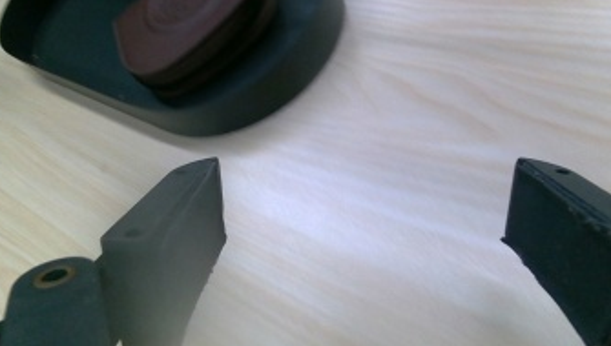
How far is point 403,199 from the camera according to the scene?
0.578 ft

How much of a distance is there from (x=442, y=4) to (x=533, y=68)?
64 mm

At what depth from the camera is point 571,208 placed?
7.4cm

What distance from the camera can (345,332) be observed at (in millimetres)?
163

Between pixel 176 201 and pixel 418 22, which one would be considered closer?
pixel 176 201

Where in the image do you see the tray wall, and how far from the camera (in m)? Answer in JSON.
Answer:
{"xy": [309, 39], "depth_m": 0.201}

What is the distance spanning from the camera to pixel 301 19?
9.51 inches

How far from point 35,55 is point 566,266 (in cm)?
39.8

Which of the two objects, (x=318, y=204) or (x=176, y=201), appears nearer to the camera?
(x=176, y=201)

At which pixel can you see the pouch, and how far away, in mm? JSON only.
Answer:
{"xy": [194, 11], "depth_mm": 231}

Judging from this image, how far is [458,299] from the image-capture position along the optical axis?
0.153 metres

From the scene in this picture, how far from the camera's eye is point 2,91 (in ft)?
1.082

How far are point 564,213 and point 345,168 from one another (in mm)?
122

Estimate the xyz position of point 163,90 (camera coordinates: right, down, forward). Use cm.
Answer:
(-8.6, -5.1, 24.5)

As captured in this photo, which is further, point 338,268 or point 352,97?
point 352,97

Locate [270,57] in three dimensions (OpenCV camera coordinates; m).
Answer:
(-0.021, -0.070, 0.239)

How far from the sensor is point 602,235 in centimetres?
6.6

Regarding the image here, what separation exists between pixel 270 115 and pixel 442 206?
106 mm

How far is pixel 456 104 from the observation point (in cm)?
18.5
